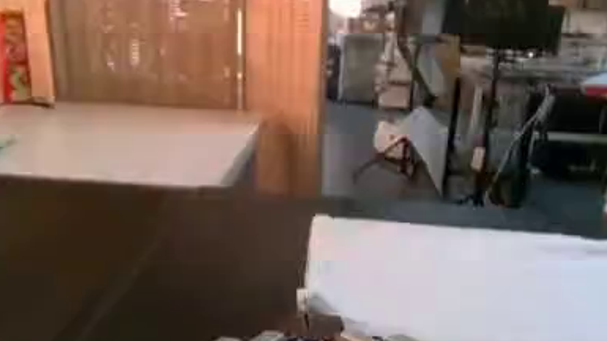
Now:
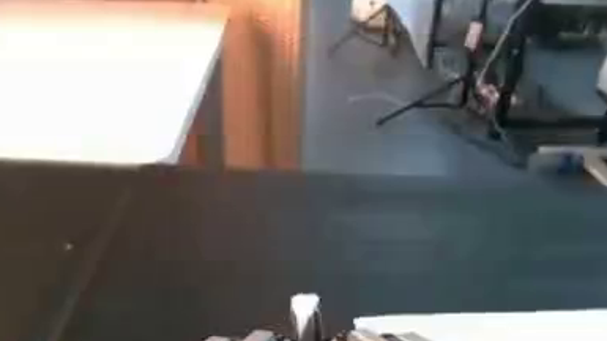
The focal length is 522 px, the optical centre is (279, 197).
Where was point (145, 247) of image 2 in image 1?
[205, 221]
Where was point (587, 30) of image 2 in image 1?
[593, 165]
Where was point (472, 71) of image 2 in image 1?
[480, 193]
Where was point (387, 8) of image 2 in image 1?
[404, 141]
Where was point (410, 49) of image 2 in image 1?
[426, 175]
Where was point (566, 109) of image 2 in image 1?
hidden
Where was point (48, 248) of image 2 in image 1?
[143, 219]
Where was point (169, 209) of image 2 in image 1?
[220, 206]
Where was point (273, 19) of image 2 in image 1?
[297, 124]
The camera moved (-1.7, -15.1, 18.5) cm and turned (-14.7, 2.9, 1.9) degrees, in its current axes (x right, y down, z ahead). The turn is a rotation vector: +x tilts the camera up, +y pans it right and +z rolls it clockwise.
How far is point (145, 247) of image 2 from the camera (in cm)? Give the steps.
In image 1: (205, 221)
Lens distortion: small
Without the rotation = (205, 221) rotated by (14.7, -2.9, -1.9) degrees = (174, 88)
Shift in y = 88 - 247 = -159 px
Pixels from centre = 88 - 197 = -109 px
Depth = (focal length * move down - pixels from centre * move ahead) / shift = (522 * (-15.1) - (-109) * 18.5) / (-159) = (-7882.2 - (-2016.5)) / (-159) = -5865.7 / (-159) = 36.9 cm
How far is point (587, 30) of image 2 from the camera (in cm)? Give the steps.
In image 1: (593, 165)
Lens distortion: small
Without the rotation = (593, 165) rotated by (14.7, -2.9, -1.9) degrees = (570, 18)
Shift in x = 570 - 587 = -17 px
Pixels from centre = 570 - 279 = 291 px
Depth = (focal length * move right - pixels from centre * move ahead) / shift = (522 * (-1.7) - 291 * 18.5) / (-17) = (-887.4 - 5383.5) / (-17) = -6270.9 / (-17) = 368.9 cm
